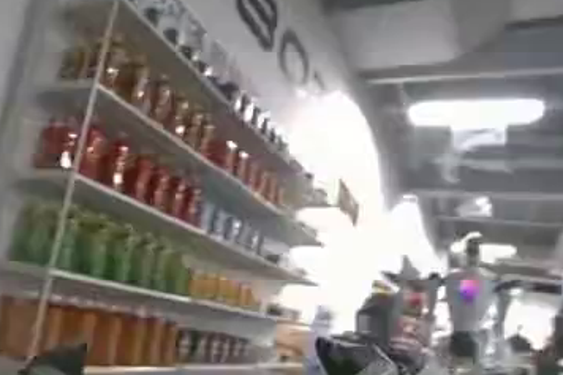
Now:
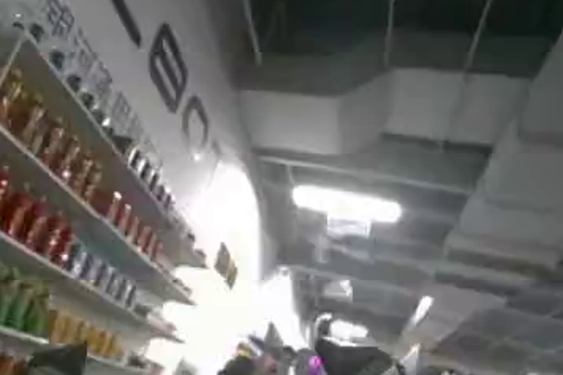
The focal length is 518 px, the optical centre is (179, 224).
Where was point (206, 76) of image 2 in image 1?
[296, 5]
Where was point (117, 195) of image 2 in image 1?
[231, 144]
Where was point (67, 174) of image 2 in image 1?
[180, 131]
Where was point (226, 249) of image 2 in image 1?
[345, 184]
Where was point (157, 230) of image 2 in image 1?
[275, 174]
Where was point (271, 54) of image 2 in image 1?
out of view
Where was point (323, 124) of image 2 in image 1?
[433, 28]
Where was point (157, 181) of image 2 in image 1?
[267, 124]
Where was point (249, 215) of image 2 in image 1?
[364, 146]
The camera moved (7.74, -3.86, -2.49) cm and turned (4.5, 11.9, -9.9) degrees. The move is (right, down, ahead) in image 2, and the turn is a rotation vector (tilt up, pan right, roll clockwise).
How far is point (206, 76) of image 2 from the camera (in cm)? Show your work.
Match in image 1: (296, 5)
Lens distortion: small
With the camera's turn undone = (296, 5) rotated by (-4.5, -11.9, 9.9) degrees = (215, 70)
Disparity in x = 215 - 206 = 9 px, too small to triangulate
Depth by eye ≈ 362.8 cm
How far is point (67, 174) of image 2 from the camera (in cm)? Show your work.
Match in image 1: (180, 131)
Lens distortion: small
With the camera's turn undone = (180, 131) rotated by (-4.5, -11.9, 9.9) degrees = (85, 163)
Disparity in x = 85 - 67 = 18 px
Pixels from centre = 85 - 179 = -94 px
Depth = (focal length × move right - pixels from centre × move ahead) / disparity = (518 × 7.74 - (-94) × (-2.49)) / 18 = (4009.32 - 234.06) / 18 = 3775.26 / 18 = 209.7 cm
